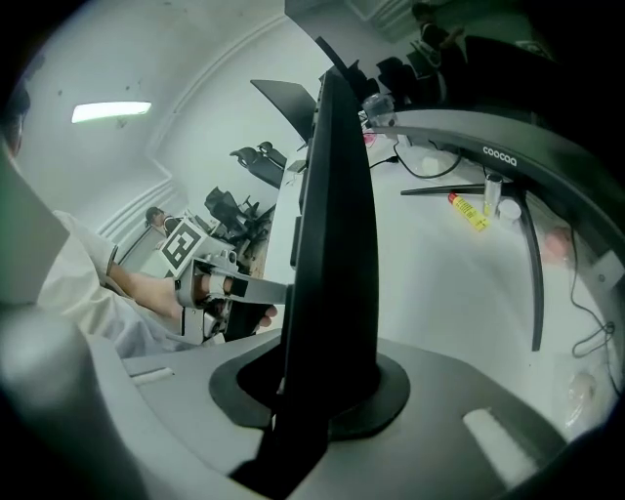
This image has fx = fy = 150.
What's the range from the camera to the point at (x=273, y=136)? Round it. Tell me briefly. It's roughly 230 cm from the lens.
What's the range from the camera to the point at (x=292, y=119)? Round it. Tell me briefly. It's roughly 43 cm from the lens.
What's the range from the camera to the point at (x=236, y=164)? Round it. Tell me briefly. It's roughly 239 cm from the lens.
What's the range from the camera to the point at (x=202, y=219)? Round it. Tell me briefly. It's roughly 270 cm from the lens.
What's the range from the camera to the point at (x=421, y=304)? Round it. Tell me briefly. It's roughly 16 cm from the lens.
